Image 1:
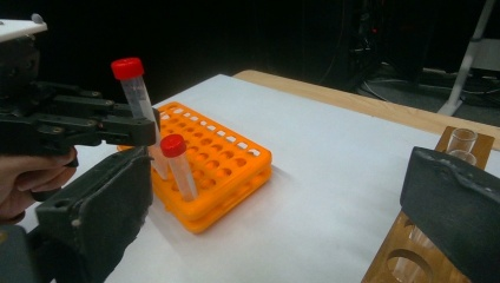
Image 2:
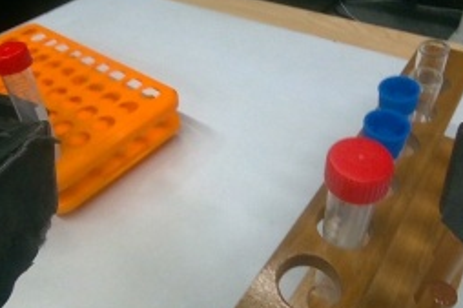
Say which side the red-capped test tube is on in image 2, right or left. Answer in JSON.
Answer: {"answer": "right"}
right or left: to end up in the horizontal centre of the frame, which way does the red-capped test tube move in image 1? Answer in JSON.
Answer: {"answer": "right"}
